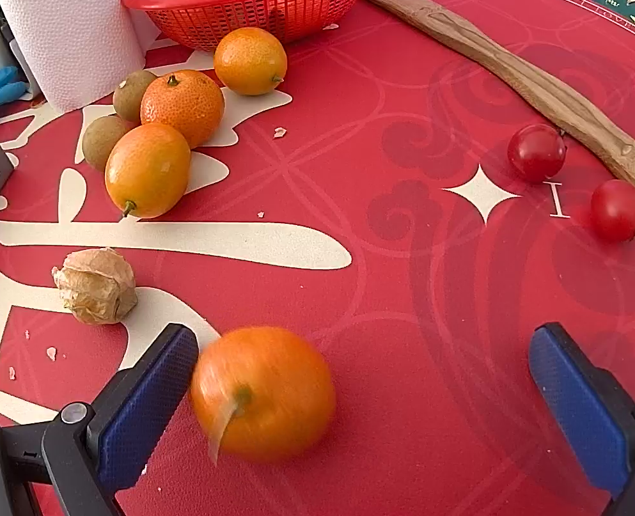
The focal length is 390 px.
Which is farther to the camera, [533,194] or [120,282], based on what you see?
[533,194]

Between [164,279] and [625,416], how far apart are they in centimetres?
14.3

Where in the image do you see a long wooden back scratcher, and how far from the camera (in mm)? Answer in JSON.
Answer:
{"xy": [627, 164], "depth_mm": 131}

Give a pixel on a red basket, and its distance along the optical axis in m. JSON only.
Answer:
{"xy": [269, 4], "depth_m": 0.162}

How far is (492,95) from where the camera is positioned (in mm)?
170

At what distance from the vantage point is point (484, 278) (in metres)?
0.12

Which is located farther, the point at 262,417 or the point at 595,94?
the point at 595,94

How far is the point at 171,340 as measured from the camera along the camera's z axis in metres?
0.10

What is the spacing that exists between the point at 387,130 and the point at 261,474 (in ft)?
0.46

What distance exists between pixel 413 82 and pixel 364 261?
4.16 inches

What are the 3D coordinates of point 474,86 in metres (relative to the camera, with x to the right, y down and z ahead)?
(0.079, -0.087, 0.175)

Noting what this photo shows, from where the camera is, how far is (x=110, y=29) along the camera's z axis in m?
0.18

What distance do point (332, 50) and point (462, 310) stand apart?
0.528 feet

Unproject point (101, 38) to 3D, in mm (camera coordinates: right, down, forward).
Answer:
(-129, -121, 176)

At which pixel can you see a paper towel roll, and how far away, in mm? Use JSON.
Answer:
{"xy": [71, 23], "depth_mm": 158}

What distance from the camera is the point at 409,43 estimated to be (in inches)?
7.82

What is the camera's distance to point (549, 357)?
9.2cm

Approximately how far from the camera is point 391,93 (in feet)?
0.57

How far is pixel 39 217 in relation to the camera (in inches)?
6.23

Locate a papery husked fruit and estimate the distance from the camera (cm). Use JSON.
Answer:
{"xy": [95, 286], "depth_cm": 10.9}

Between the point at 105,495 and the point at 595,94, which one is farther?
the point at 595,94
